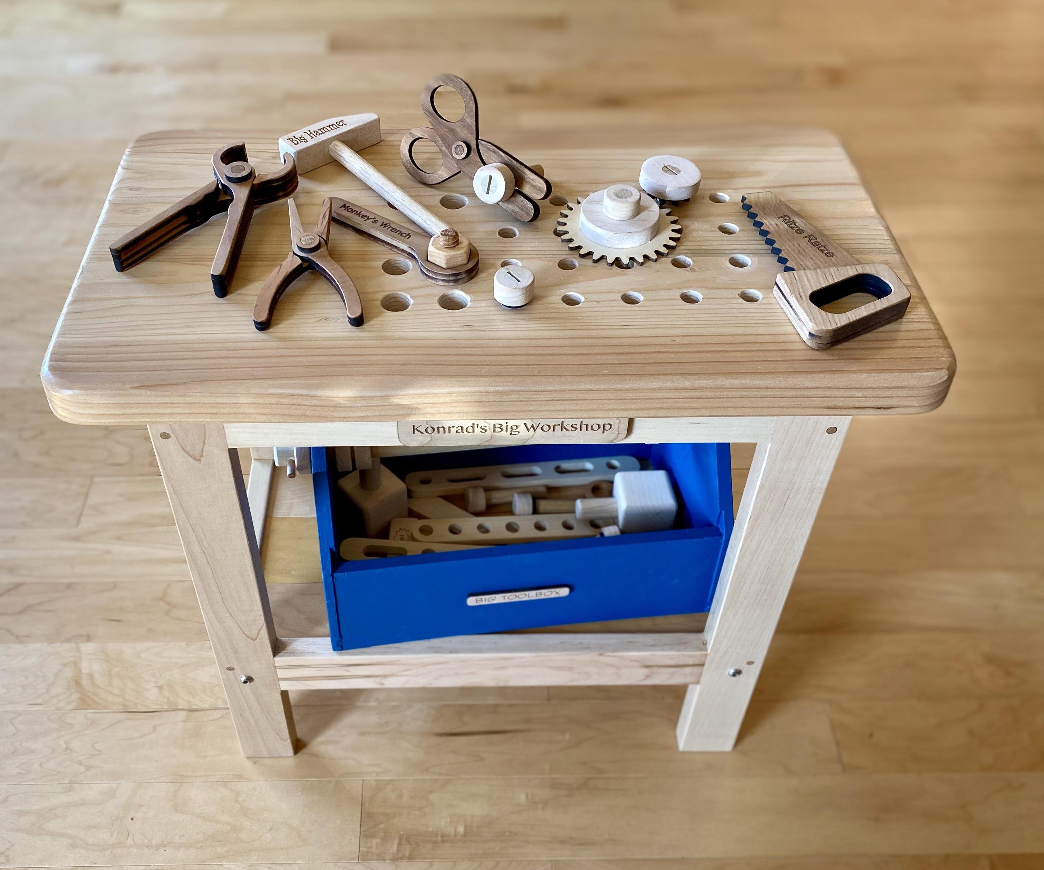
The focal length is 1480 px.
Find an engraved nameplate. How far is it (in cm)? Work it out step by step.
Pixel: (513, 431)
Opposite edges: (400, 433), (625, 429)
Span in pixels = sqrt((625 - 400)**2 + (433 - 429)**2) = 225 px
True span ~ 15.1 cm
Distance = focal length * true span / span in pixels = 1480 * 15.1 / 225 = 99.3 cm
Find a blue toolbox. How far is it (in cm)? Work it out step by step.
Pixel: (527, 566)
Opposite edges: (324, 582), (731, 529)
Span in pixels = sqrt((731 - 324)**2 + (582 - 529)**2) = 410 px
True span ~ 31.6 cm
Distance = focal length * true span / span in pixels = 1480 * 31.6 / 410 = 114.1 cm
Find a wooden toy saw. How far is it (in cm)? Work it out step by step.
Pixel: (822, 276)
Opposite edges: (742, 201), (876, 328)
Span in pixels = sqrt((876 - 742)**2 + (328 - 201)**2) = 185 px
True span ~ 12.5 cm
Distance = focal length * true span / span in pixels = 1480 * 12.5 / 185 = 100.0 cm
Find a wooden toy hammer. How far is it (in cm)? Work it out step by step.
Pixel: (346, 154)
Opposite edges: (308, 126), (469, 258)
Span in pixels = sqrt((469 - 308)**2 + (258 - 126)**2) = 208 px
True span ~ 15.3 cm
Distance = focal length * true span / span in pixels = 1480 * 15.3 / 208 = 108.9 cm
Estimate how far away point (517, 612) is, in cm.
116.5
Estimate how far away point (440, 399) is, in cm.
95.3
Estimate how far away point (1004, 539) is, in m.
1.498
